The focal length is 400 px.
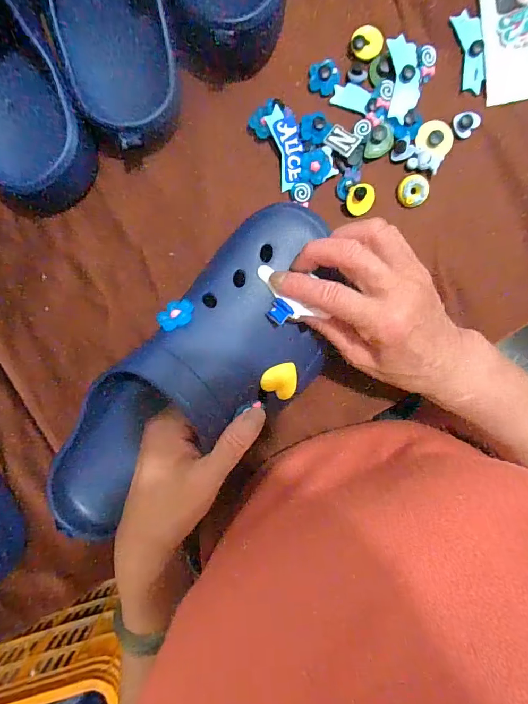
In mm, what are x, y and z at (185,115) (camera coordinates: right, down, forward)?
(-64, -192, 327)

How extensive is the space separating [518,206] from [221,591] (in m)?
0.37

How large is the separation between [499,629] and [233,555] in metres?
0.15

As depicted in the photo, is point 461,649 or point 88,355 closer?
point 461,649

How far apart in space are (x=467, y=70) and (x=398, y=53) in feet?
0.20

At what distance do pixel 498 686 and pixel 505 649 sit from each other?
0.041ft

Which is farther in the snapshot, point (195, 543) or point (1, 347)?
point (1, 347)

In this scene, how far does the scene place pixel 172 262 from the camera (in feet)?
1.13

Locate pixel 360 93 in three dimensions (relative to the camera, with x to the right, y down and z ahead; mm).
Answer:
(79, -211, 328)

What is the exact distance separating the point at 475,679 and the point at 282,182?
0.33m

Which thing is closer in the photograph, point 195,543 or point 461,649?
point 461,649

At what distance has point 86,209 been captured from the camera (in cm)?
33.4

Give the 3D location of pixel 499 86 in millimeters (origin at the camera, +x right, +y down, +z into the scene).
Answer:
(191, -215, 326)

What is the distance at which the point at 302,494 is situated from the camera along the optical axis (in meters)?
0.27

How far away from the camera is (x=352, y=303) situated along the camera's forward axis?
0.24 metres

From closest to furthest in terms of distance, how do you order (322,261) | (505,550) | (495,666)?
(495,666), (505,550), (322,261)

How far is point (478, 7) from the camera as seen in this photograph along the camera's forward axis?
32.4cm

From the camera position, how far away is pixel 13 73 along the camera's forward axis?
0.31 m

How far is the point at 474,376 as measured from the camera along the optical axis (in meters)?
0.27

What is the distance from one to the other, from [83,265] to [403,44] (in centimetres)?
31.3

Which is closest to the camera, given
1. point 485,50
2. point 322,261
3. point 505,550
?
point 505,550

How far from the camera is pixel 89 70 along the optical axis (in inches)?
11.90

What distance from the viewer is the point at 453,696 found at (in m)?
0.15
